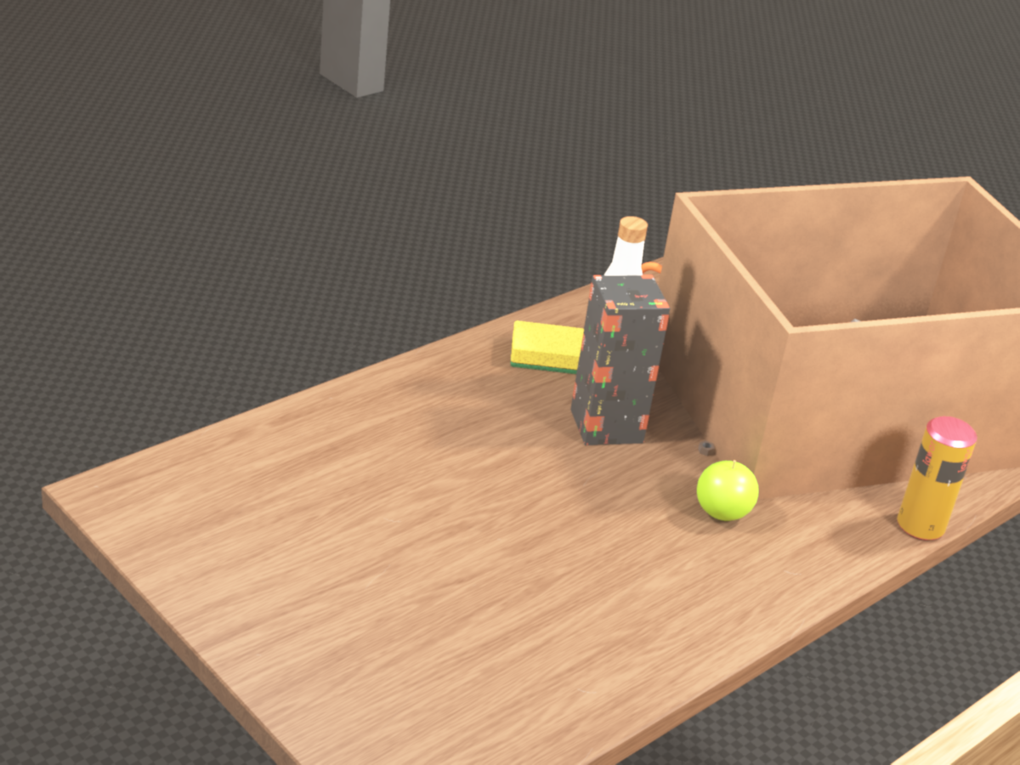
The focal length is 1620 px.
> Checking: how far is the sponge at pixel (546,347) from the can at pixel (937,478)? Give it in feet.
1.6 feet
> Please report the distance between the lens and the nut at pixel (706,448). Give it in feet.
6.0 feet
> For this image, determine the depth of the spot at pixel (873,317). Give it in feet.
6.9 feet
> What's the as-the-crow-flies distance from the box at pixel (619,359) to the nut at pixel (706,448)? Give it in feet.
0.5 feet
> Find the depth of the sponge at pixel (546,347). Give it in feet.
6.4 feet
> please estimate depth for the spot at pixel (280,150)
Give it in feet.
13.9 feet
